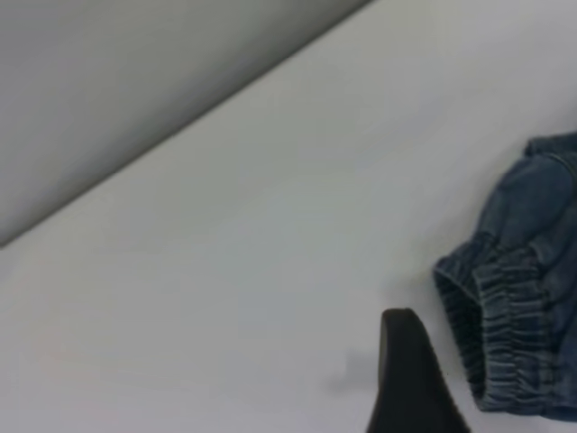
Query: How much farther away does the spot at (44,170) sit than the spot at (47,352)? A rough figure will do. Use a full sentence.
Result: The distance from the camera to the spot at (44,170) exceeds that to the spot at (47,352) by 8 cm.
